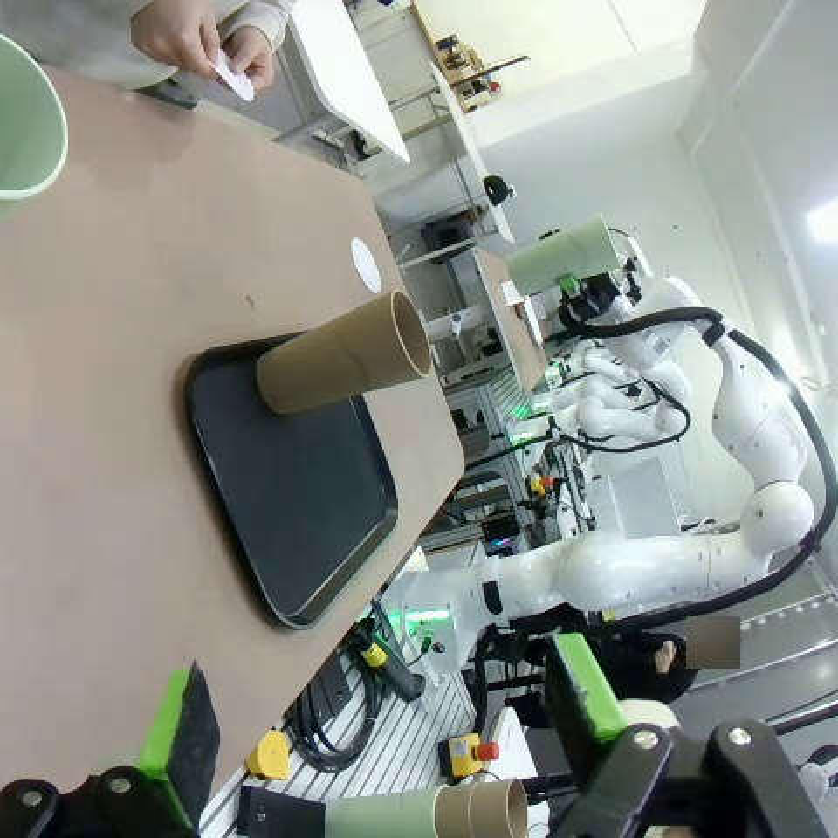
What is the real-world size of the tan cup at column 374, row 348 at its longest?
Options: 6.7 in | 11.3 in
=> 6.7 in
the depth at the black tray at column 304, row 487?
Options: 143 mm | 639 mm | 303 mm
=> 639 mm
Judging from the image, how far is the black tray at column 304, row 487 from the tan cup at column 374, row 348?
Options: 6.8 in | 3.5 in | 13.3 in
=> 6.8 in
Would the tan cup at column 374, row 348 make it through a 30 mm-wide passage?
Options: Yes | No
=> No
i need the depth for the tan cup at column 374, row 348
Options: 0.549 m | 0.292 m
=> 0.549 m
